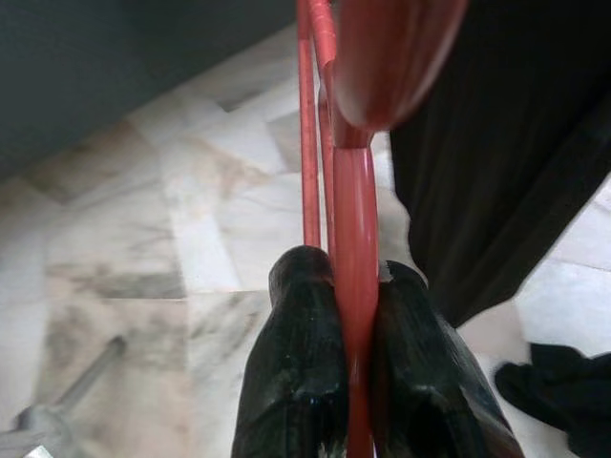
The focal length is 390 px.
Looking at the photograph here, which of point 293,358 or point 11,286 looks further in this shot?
point 11,286

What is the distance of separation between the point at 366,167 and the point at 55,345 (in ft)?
3.108

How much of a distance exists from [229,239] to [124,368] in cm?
34.1

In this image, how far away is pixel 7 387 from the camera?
2.556ft

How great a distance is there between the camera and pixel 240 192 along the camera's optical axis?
95.5 cm

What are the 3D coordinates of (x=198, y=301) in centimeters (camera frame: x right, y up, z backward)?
(-23.7, -15.4, -82.1)

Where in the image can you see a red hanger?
(356, 192)

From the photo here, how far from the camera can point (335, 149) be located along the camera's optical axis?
0.076 meters

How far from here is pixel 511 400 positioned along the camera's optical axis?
2.187ft

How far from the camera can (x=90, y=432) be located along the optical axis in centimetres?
72.8

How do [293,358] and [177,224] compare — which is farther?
[177,224]

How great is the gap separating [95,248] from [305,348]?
990 millimetres

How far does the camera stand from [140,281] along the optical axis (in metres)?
0.859

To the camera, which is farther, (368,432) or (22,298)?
(22,298)

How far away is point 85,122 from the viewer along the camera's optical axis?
82.3cm

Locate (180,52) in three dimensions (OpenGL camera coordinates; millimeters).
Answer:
(-281, 387, -836)

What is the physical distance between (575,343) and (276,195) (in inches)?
26.86

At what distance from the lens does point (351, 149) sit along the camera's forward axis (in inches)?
2.91
